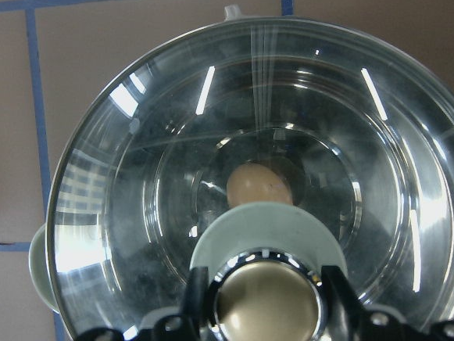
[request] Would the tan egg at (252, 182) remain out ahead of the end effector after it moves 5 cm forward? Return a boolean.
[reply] True
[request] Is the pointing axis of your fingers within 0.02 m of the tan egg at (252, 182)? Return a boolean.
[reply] False
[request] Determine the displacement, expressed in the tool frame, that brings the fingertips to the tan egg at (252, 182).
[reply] 0.2 cm to the left; 3.0 cm up; 9.3 cm forward
